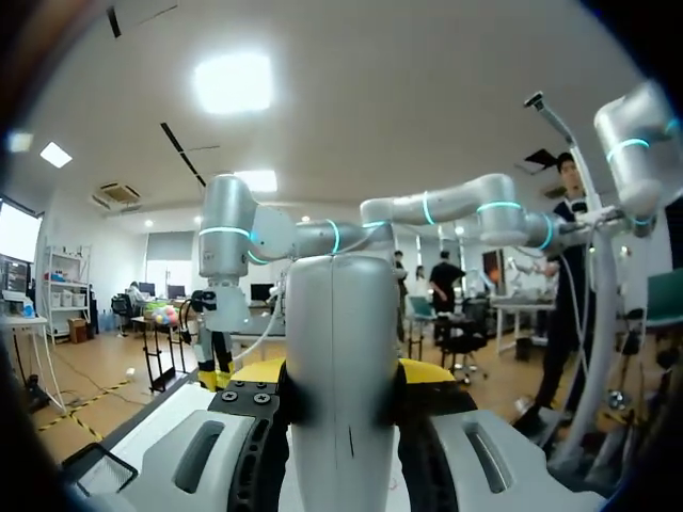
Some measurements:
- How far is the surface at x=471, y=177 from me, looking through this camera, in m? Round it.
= 2.95
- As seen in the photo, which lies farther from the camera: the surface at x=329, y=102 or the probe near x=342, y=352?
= surface at x=329, y=102
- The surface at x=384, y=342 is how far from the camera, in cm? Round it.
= 8
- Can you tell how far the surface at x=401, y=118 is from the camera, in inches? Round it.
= 74
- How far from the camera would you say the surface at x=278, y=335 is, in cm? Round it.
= 141
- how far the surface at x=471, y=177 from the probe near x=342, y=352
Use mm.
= 3719
